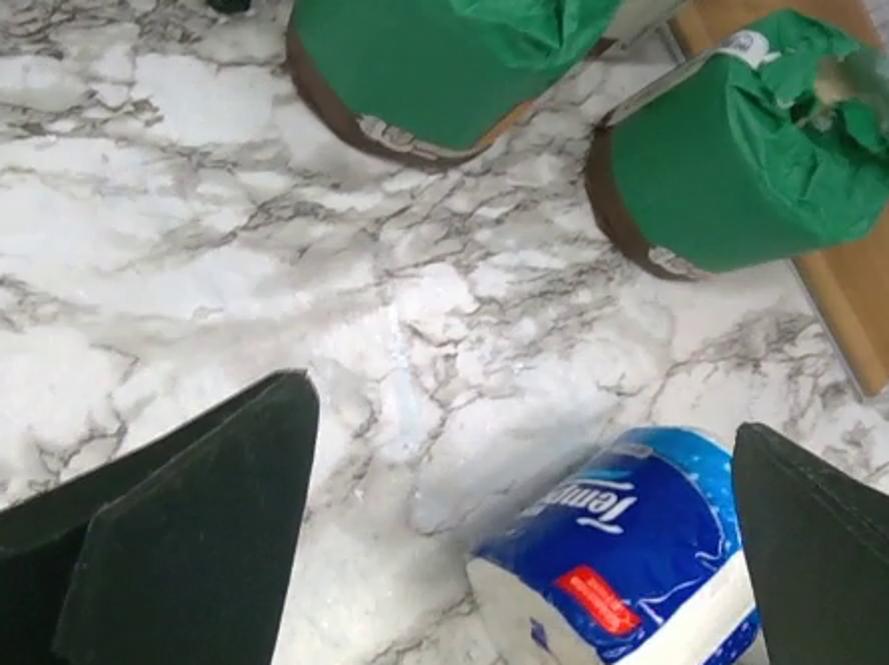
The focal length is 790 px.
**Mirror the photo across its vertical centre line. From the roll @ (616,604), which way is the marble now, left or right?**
right

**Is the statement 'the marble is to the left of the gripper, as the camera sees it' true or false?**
true

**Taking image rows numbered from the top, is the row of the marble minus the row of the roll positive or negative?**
negative

